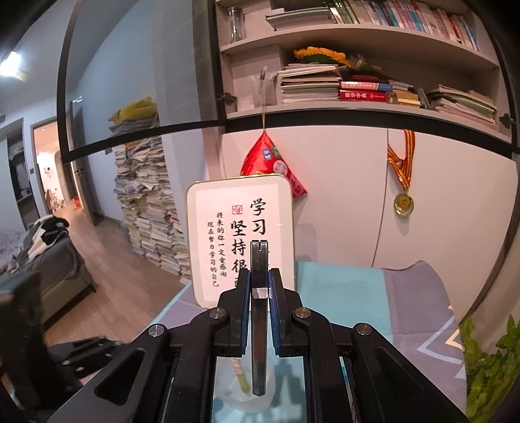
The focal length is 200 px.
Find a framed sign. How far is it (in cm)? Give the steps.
Position in the image: (231, 212)
Endpoints: (188, 245), (293, 235)
Span in pixels = √((293 − 188)² + (245 − 235)²) = 105 px
Physical span ≈ 18.9 cm
Depth = focal length × physical span ÷ span in pixels = 200 × 18.9 ÷ 105 = 36.0 cm
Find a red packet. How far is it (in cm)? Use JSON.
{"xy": [264, 159], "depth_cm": 49.7}
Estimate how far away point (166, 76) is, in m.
0.526
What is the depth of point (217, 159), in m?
0.650
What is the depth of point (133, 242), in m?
1.465
